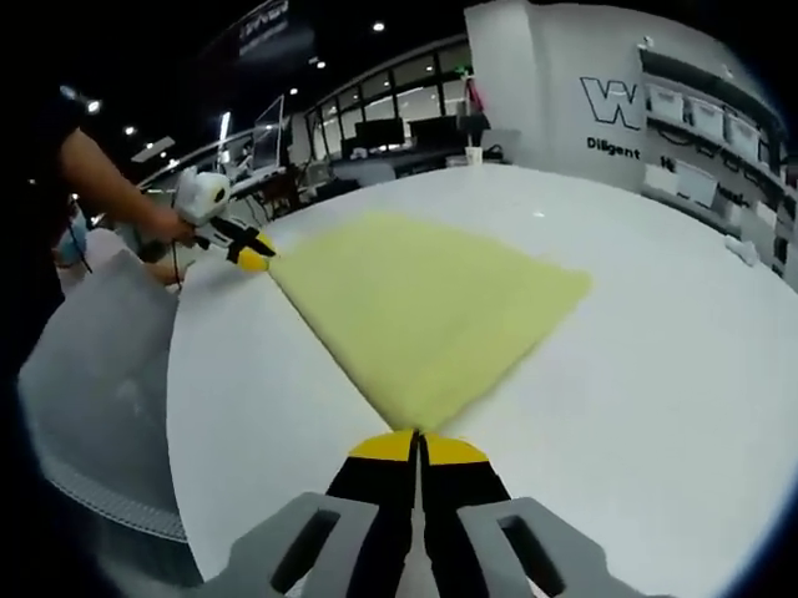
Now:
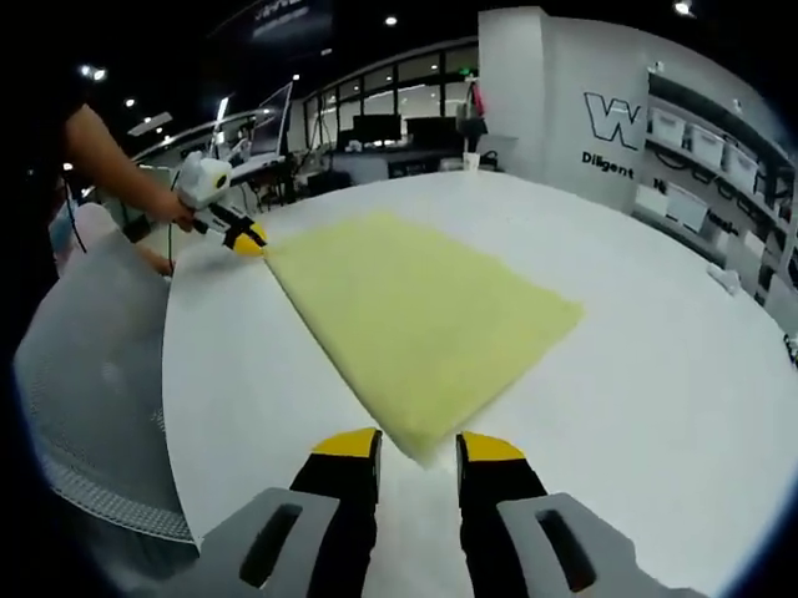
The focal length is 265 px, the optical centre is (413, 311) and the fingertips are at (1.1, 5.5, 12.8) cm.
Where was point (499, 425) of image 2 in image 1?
[507, 408]
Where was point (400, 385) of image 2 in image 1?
[402, 374]
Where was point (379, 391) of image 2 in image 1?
[382, 384]
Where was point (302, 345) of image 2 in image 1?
[302, 348]
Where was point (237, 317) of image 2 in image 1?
[241, 326]
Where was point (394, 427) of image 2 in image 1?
[395, 418]
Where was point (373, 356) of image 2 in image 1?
[374, 350]
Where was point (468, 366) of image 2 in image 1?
[471, 349]
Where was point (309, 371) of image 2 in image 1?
[311, 372]
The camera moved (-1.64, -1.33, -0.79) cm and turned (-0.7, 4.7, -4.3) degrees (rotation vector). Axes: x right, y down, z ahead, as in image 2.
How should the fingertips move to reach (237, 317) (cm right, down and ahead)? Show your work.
Match in image 1: (241, 326)
Lens distortion: too large to triangulate
Estimated depth ≈ 24.0 cm
Right of the camera ≈ -19.1 cm
Down from the camera ≈ 0.6 cm
From the fingertips = (right, down, depth) - fingertips = (-19.1, 0.6, 24.0) - (1.1, 5.5, 12.8) = (-20.2, -4.9, 11.2) cm
Is that point where the fingertips would close? no
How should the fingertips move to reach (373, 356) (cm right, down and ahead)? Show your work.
Match in image 1: (374, 350)
Lens distortion: small
Corrected for the turn = (374, 350) rotated by (0.7, -4.7, 4.3) degrees = (349, 343)
Disparity in x = 349 - 373 = -24 px
Pixels from centre = 349 - 413 = -64 px
Depth = (focal length * move right - pixels from centre * move ahead) / disparity = (265 * (-1.64) - (-64) * (-0.79)) / (-24) = (-434.6 - 50.56) / (-24) = -485.16 / (-24) = 20.2 cm
Right of the camera = (x - centre x) * depth / focal length = (373 - 413) * 20.2 / 265 = -3.0 cm
Down from the camera = (y - centre y) * depth / focal length = (356 - 311) * 20.2 / 265 = 3.4 cm
From the fingertips = (right, down, depth) - fingertips = (-3.0, 3.4, 20.2) - (1.1, 5.5, 12.8) = (-4.1, -2.1, 7.4) cm
Is that point where the fingertips would close? no
